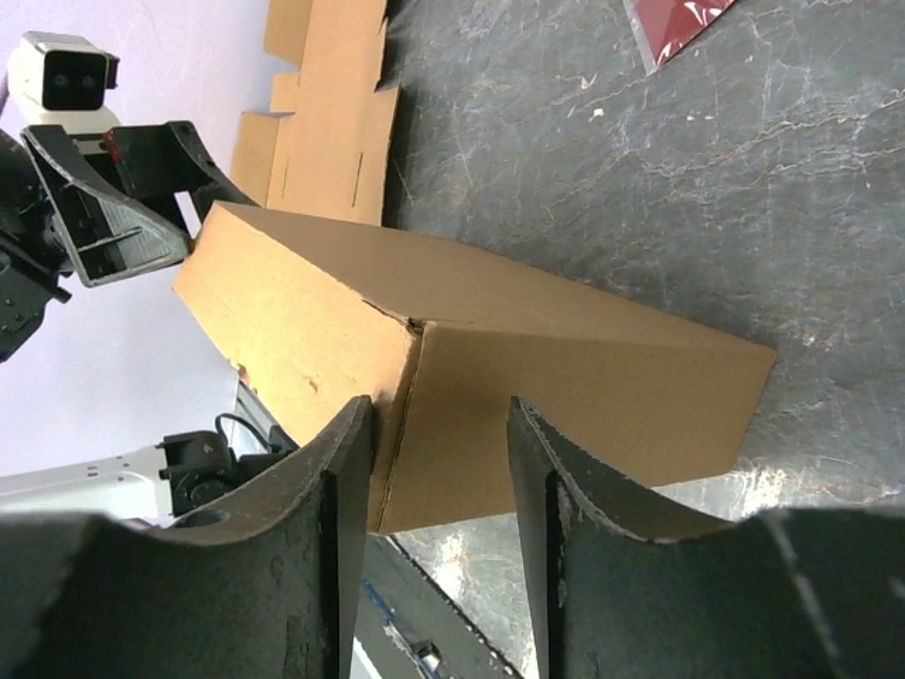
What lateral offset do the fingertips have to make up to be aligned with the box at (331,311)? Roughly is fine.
34 millimeters to the left.
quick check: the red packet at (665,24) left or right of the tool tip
Right.
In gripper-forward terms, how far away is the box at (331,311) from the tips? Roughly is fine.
37 millimeters.
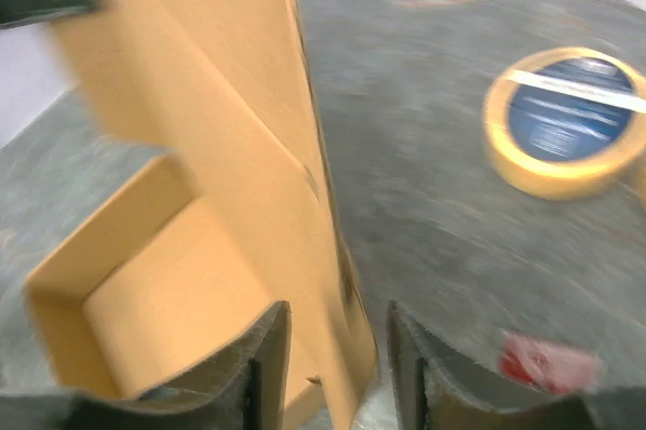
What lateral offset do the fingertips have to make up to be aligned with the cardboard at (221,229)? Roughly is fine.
114 millimeters to the left.
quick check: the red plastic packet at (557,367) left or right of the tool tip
Right.
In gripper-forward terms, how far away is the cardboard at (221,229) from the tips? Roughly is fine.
206 millimeters.
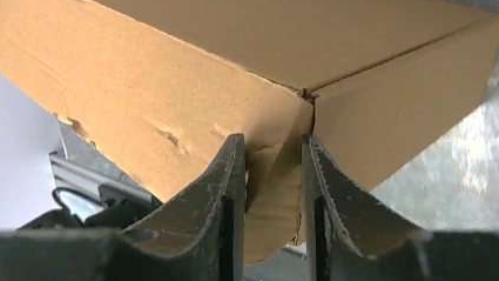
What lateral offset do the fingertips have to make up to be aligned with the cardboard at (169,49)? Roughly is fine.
40 millimeters to the left.
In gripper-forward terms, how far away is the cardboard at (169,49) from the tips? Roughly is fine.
43 millimeters.
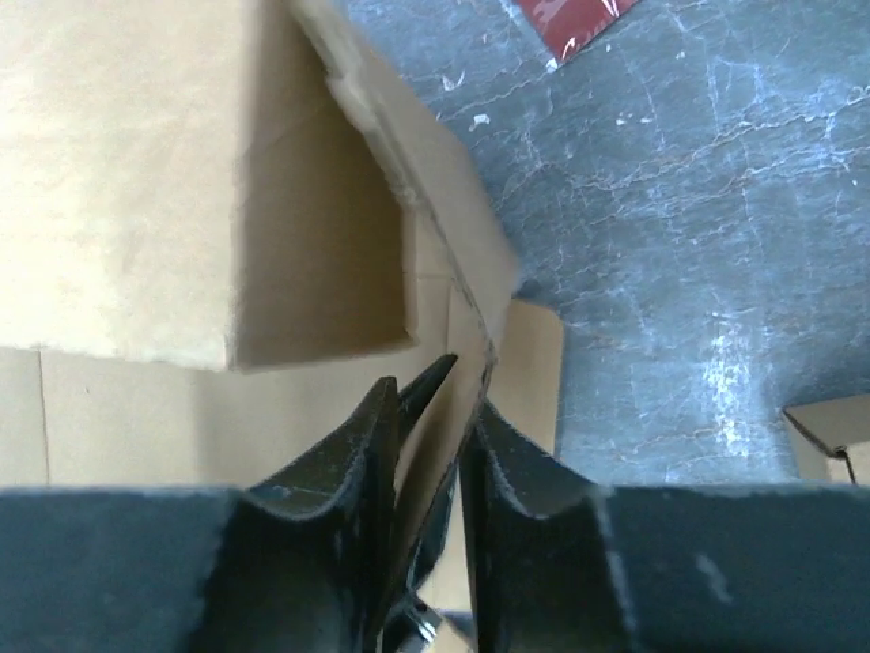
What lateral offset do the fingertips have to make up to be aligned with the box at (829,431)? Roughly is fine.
138 millimeters to the right.
